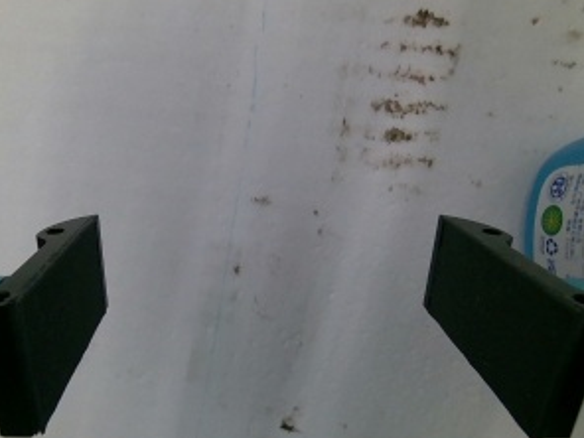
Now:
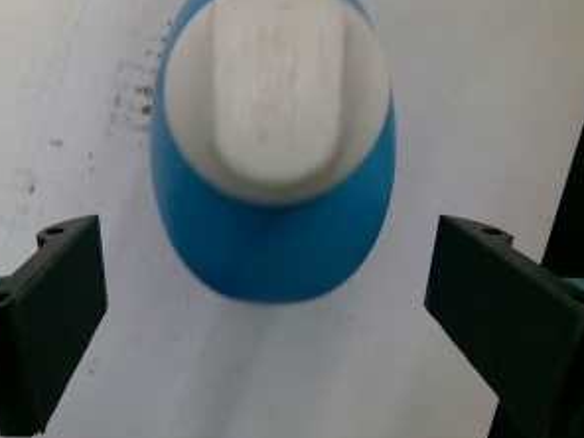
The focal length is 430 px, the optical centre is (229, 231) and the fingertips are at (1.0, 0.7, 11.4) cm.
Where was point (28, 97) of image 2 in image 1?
[209, 138]
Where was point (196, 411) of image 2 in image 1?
out of view
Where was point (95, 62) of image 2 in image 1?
[301, 71]
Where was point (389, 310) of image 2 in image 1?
out of view
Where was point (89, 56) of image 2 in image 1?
[291, 63]
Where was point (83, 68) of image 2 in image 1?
[284, 82]
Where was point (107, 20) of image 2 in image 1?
[310, 1]
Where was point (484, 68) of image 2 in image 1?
out of view
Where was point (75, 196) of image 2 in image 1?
[301, 272]
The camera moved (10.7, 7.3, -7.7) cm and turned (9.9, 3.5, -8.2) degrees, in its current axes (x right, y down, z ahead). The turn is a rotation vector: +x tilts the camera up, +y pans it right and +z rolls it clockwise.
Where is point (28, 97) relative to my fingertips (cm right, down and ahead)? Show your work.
Same point in image 1: (209, 138)
Lens distortion: small
Without the rotation = (209, 138) rotated by (-9.9, -3.5, 8.2) degrees = (191, 210)
Disparity in x = 191 - 28 = 163 px
Pixels from centre = 191 - 229 = -38 px
Depth = (focal length × move right - pixels from centre × move ahead) / disparity = (430 × 10.7 - (-38) × (-7.7)) / 163 = (4601 - 292.6) / 163 = 4308.4 / 163 = 26.4 cm
Right of the camera = (x - centre x) × depth / focal length = (28 - 229) × 26.4 / 430 = -12.3 cm
Down from the camera = (y - centre y) × depth / focal length = (97 - 231) × 26.4 / 430 = -8.2 cm
Offset = (right, down, depth) - fingertips = (-12.3, -8.2, 26.4) - (1.0, 0.7, 11.4) = (-13.3, -8.9, 15.0) cm
If I closed now, would that point be between the fingertips? no
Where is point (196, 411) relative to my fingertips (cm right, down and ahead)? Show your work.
Same point in image 1: out of view, so can't triangulate
Depth ≈ 24.4 cm
Right of the camera = (x - centre x) × depth / focal length = (196 - 229) × 24.4 / 430 = -1.9 cm
Down from the camera = (y - centre y) × depth / focal length = (411 - 231) × 24.4 / 430 = 10.2 cm
Offset = (right, down, depth) - fingertips = (-1.9, 10.2, 24.4) - (1.0, 0.7, 11.4) = (-2.9, 9.5, 13.0) cm
If I closed now, would that point be between the fingertips? no
